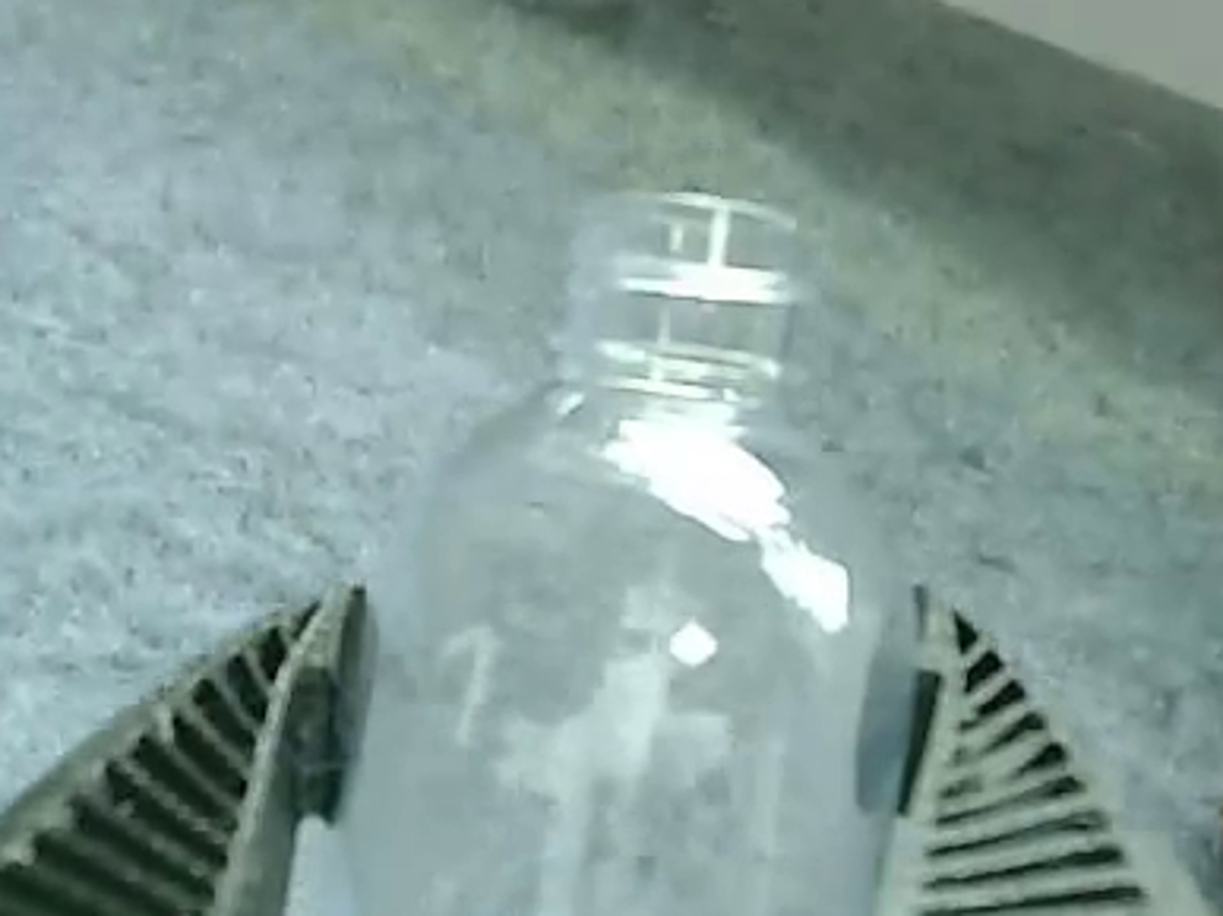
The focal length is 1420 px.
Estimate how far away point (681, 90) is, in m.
0.402
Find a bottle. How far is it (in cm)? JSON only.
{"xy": [617, 816], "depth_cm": 10.2}
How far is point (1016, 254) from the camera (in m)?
0.366
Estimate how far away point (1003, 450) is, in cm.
31.4
